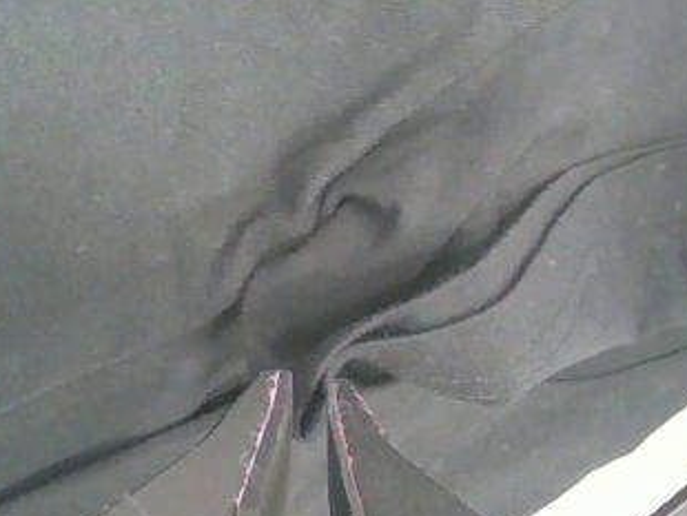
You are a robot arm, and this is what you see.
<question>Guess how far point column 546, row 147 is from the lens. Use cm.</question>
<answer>About 20.7 centimeters</answer>
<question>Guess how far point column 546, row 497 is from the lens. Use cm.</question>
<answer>About 27.2 centimeters</answer>
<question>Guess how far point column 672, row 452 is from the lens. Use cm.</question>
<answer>About 33.6 centimeters</answer>
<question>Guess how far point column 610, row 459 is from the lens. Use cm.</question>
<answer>About 28.3 centimeters</answer>
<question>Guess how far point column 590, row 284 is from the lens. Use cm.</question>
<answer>About 22.4 centimeters</answer>
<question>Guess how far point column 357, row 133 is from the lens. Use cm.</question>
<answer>About 18.3 centimeters</answer>
